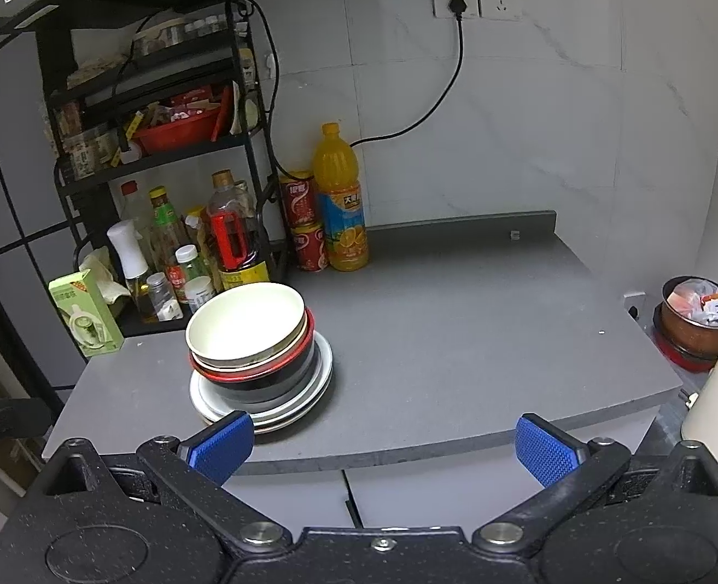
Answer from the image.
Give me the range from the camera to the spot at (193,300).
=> 67.4 centimetres.
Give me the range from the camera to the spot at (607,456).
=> 7.2 centimetres.
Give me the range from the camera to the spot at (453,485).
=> 49.9 centimetres.
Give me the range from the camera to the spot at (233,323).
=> 50.8 centimetres.
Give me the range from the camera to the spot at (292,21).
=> 60.1 centimetres.
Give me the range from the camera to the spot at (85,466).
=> 6.8 centimetres.
